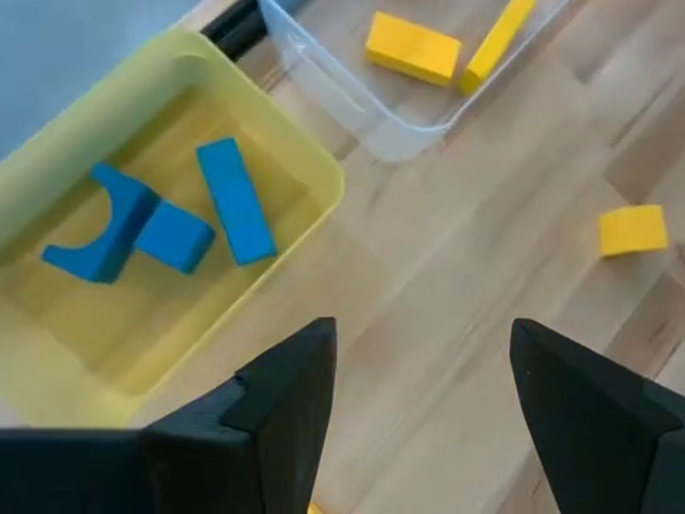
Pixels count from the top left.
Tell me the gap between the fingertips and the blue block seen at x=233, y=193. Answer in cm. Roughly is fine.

20 cm

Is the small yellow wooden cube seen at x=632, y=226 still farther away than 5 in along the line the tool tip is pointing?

Yes

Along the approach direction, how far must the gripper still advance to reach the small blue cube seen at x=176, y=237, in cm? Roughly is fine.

15 cm

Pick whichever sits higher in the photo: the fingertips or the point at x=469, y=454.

The fingertips

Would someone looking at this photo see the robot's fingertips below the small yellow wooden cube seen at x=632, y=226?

Yes

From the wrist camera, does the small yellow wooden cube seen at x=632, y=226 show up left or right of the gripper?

Right

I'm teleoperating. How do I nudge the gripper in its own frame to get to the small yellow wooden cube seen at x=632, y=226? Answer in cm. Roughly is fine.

Right by 15 cm, down by 3 cm, forward by 20 cm

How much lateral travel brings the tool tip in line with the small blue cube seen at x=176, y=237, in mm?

Left by 129 mm

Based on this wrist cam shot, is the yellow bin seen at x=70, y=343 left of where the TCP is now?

Yes

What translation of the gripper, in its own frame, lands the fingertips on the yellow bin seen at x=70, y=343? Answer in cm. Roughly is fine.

Left by 20 cm, down by 8 cm, forward by 14 cm

